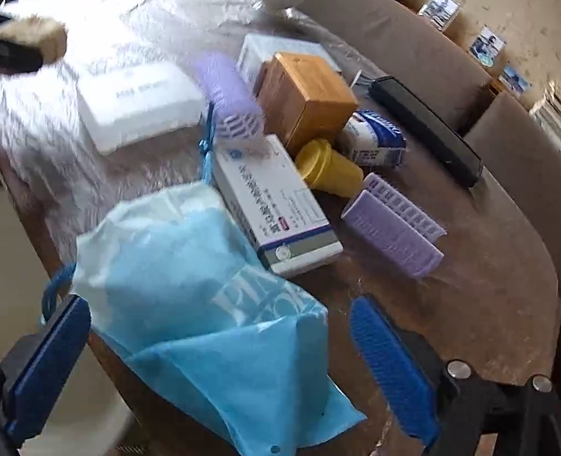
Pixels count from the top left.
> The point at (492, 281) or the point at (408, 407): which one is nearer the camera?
The point at (408, 407)
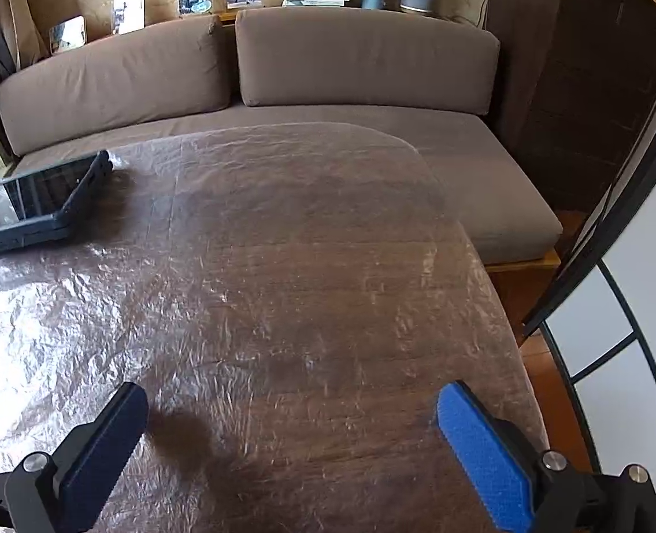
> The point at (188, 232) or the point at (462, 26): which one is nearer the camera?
The point at (188, 232)
